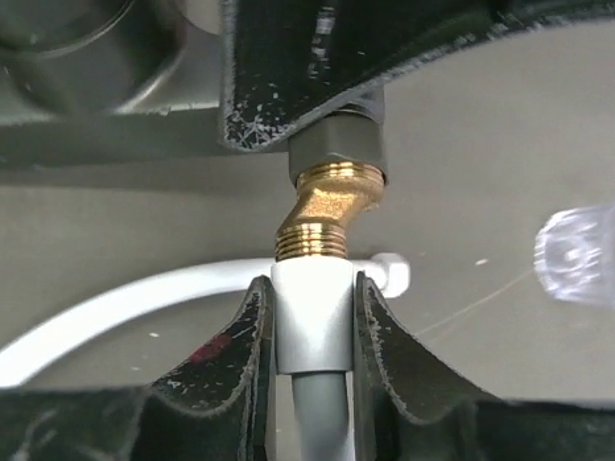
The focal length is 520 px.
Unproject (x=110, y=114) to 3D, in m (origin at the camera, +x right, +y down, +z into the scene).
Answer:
(-0.057, -0.034, 0.153)

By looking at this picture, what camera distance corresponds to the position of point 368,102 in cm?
14.8

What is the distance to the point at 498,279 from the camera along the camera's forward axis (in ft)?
1.129

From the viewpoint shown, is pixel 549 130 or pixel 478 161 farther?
pixel 549 130

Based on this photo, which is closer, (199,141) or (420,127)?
(199,141)

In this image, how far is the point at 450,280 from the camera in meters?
0.322

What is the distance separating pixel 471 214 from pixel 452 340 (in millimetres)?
82

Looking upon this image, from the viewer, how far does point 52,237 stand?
0.704 feet

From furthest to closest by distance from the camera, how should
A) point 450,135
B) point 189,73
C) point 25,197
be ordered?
point 450,135 → point 25,197 → point 189,73

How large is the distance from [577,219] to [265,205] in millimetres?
229

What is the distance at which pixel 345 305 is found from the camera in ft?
0.429

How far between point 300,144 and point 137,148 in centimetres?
5.6

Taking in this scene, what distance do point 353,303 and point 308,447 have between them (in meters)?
0.037

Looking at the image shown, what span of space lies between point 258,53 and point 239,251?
0.139 metres

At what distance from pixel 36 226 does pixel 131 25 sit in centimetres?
11.1

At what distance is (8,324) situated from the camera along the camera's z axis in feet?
0.675

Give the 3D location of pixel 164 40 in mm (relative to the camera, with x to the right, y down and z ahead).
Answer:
(-41, -55, 150)

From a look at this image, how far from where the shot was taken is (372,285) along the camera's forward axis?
13.4 cm

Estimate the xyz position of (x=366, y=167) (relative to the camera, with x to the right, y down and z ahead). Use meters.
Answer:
(0.016, -0.017, 0.142)

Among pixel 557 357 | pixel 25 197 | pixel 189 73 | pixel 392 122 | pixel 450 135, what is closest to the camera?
pixel 189 73

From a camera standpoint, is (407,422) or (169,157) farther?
(169,157)

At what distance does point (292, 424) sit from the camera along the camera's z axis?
0.263 m

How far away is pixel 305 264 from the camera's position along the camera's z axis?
131mm
